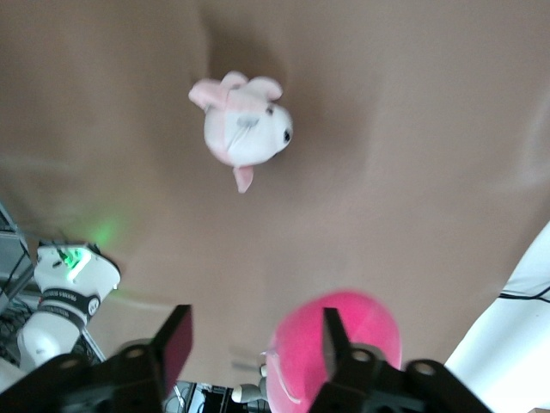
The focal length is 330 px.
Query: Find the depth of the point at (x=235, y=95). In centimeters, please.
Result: About 40.3 cm.
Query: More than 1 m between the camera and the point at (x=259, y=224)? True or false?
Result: false
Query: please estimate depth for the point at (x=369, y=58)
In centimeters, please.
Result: 47.1 cm from the camera.
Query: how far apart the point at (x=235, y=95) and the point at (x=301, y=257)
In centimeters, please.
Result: Roughly 44.1 cm.
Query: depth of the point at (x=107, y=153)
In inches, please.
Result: Looks like 25.5 in.
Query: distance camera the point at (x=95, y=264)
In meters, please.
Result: Depth: 0.828 m.
